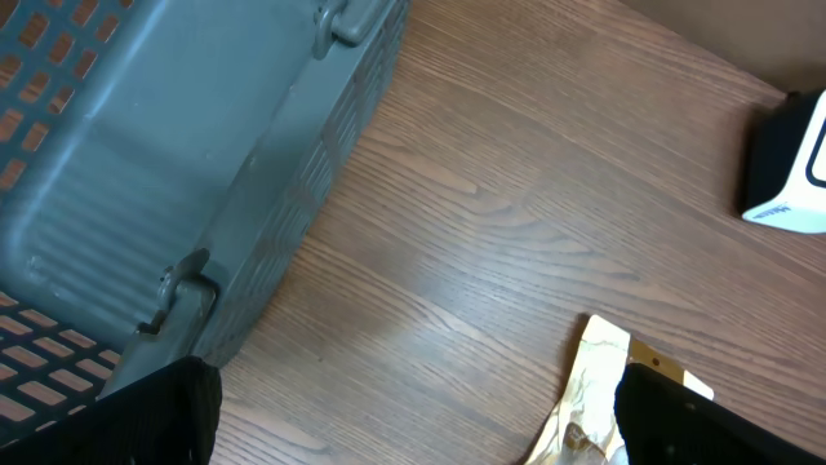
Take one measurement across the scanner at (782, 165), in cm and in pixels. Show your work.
True size ≈ 12.2 cm
Edges: (782, 105), (782, 229)
Size in pixels = 229 − 105 = 124 px
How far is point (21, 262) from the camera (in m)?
0.366
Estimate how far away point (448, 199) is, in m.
0.416
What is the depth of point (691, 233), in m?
0.429
